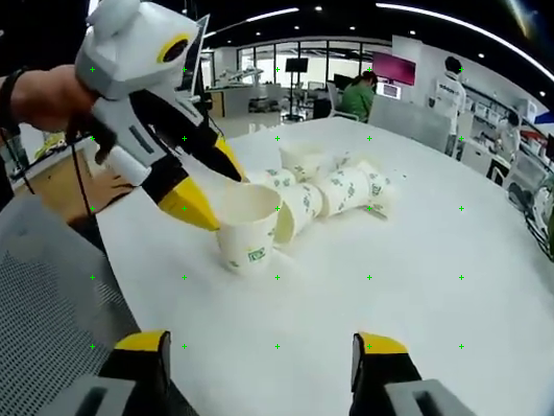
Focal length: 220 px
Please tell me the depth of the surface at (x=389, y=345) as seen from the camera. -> About 80 mm
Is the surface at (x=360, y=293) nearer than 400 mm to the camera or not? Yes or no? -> Yes
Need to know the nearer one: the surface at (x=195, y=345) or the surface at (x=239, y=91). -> The surface at (x=195, y=345)
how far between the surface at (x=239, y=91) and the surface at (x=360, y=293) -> About 5037 mm
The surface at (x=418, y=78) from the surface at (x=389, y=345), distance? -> About 3949 mm
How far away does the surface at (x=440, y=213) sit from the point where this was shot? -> About 369 mm
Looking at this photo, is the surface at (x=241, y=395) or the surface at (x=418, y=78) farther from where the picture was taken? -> The surface at (x=418, y=78)
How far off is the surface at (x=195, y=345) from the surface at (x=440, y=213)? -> About 484 mm
